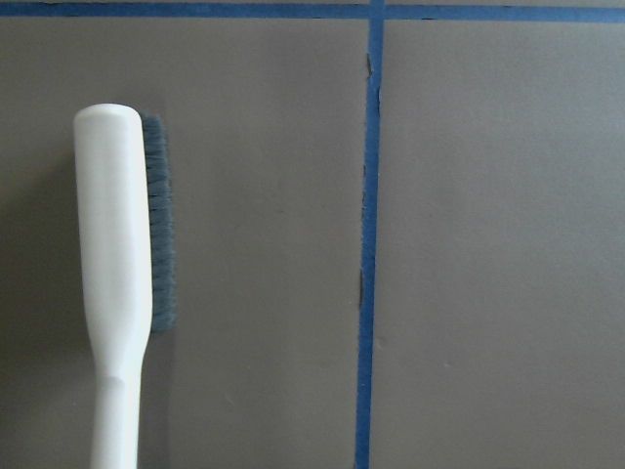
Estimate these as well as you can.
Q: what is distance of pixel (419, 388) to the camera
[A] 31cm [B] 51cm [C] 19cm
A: [A] 31cm
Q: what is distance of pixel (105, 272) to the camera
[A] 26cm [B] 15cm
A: [A] 26cm
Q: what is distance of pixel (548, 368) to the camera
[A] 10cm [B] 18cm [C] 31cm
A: [C] 31cm
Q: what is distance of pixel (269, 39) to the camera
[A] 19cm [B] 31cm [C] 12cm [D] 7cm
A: [B] 31cm
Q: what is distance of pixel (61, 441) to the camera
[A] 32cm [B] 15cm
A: [A] 32cm
